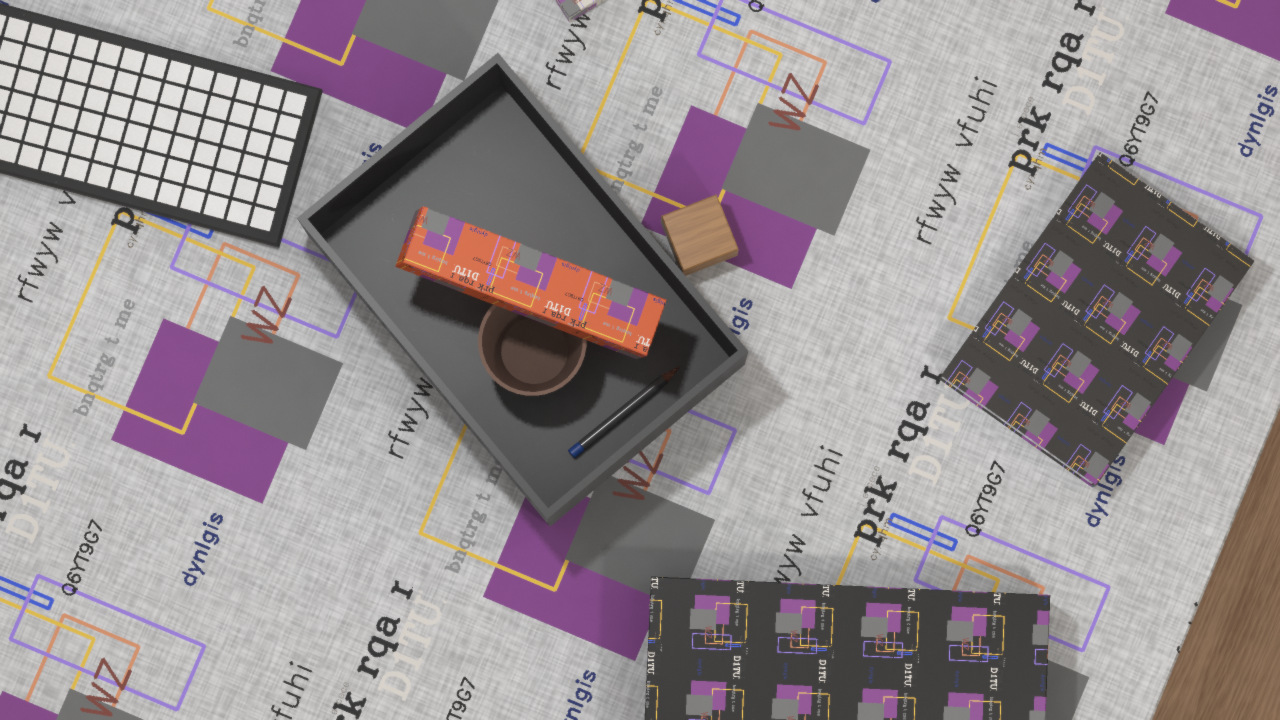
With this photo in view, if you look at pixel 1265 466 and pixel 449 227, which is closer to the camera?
pixel 449 227

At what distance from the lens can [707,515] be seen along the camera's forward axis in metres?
3.544

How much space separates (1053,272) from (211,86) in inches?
26.78

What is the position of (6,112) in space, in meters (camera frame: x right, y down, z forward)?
(-0.501, -0.196, 3.557)

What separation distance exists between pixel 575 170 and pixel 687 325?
0.496 feet

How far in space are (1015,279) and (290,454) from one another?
0.587m

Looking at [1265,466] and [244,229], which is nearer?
[244,229]

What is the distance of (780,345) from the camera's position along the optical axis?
3.556m

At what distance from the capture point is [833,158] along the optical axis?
11.708 feet

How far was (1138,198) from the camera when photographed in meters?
3.533

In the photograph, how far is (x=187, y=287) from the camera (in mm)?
3559

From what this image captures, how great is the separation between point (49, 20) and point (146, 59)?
8.3 cm

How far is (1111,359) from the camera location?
3.523m

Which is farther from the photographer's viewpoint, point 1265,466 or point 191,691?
point 1265,466

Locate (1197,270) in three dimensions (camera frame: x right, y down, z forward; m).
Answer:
(0.437, -0.070, 3.529)

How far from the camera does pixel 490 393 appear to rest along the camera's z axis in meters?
3.549

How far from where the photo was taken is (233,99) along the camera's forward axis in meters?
3.558
